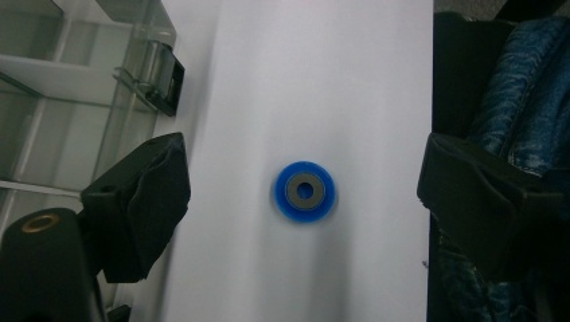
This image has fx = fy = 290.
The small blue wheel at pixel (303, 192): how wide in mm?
29mm.
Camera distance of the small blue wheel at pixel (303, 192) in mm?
140mm.
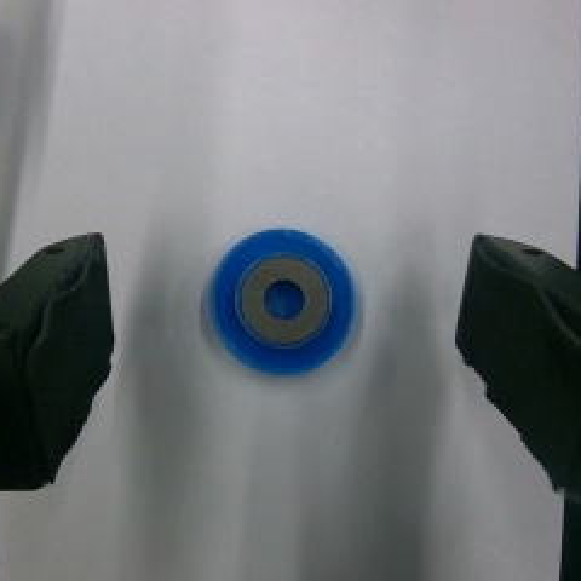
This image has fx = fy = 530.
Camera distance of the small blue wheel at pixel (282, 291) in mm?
106mm.
